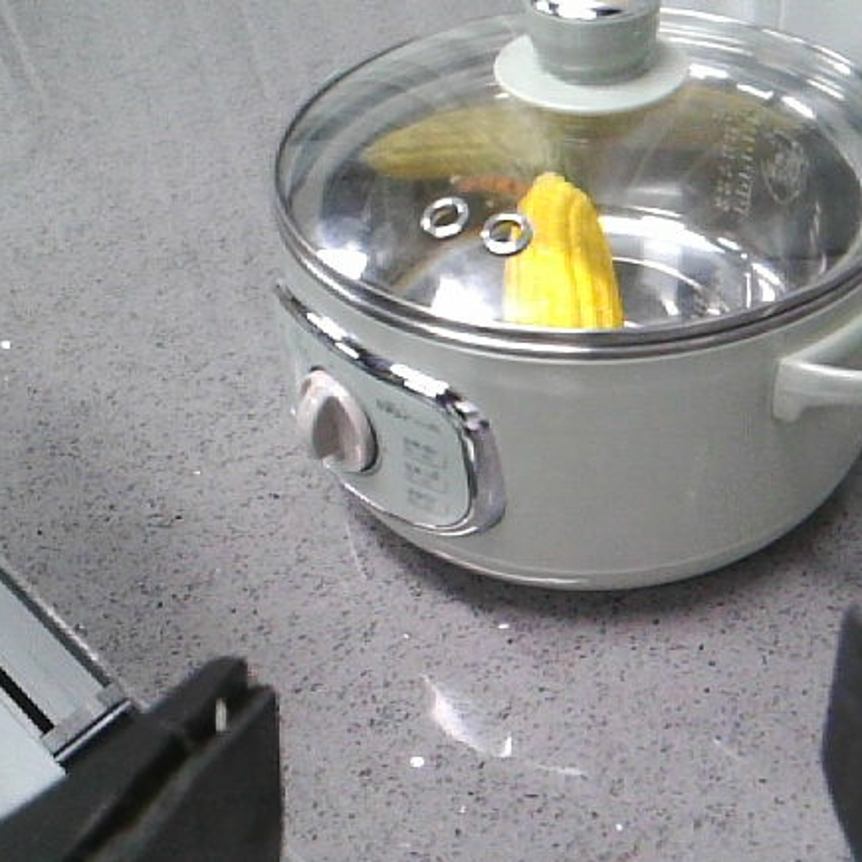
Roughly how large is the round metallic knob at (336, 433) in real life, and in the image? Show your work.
True size ≈ 3.8 cm
Edge pixels: (313, 370), (350, 470)
Size in the image = sqrt((350 - 313)^2 + (470 - 370)^2) = 107 px
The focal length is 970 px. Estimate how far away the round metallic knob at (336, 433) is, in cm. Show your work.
Distance = focal length * true size / size in the image = 970 * 3.8 / 107 = 34.4 cm
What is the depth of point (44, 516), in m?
0.43
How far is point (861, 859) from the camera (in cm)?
10.6
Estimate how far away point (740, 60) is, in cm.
40.1
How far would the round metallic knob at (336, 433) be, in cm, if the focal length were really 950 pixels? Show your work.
Distance = focal length * true size / size in the image = 950 * 3.8 / 107 = 33.7 cm
